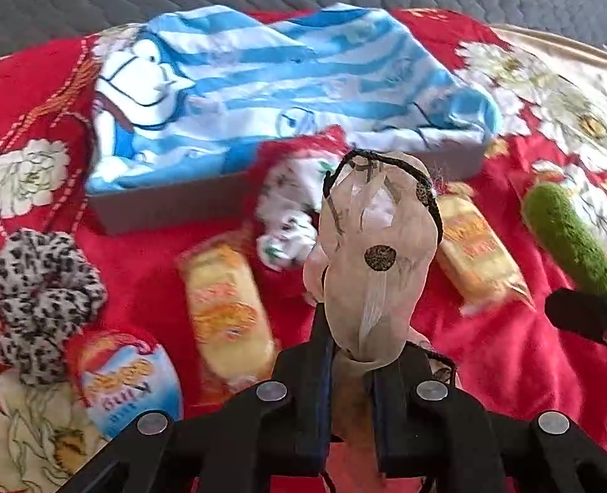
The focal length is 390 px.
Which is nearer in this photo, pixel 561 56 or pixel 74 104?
pixel 74 104

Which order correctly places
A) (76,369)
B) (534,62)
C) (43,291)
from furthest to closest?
(534,62)
(43,291)
(76,369)

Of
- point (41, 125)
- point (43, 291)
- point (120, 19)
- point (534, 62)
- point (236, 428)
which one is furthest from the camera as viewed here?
point (120, 19)

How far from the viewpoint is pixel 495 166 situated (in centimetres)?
29.7

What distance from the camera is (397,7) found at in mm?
629

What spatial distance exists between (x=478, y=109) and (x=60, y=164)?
0.341 m

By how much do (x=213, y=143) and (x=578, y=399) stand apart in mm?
317

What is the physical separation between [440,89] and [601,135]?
0.224 metres

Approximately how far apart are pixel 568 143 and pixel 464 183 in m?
0.157

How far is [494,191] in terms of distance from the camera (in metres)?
0.283

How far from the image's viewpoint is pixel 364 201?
4.15 inches

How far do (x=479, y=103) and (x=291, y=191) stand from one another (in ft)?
0.522

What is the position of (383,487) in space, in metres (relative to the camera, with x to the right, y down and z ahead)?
(0.019, 0.066, 0.089)

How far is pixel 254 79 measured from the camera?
14.54 inches

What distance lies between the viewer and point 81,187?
0.274 m

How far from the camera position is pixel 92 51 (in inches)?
16.19

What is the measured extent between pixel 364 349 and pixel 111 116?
0.893 feet

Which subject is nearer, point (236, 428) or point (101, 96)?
point (236, 428)

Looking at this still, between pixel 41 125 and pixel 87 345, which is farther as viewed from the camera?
pixel 41 125

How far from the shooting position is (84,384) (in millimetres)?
158

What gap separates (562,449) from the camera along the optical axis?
0.181 ft

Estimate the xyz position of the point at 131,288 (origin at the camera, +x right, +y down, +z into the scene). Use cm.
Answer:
(-10.9, 2.8, 22.9)

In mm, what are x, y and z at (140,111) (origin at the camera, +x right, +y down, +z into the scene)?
(-141, -109, 294)
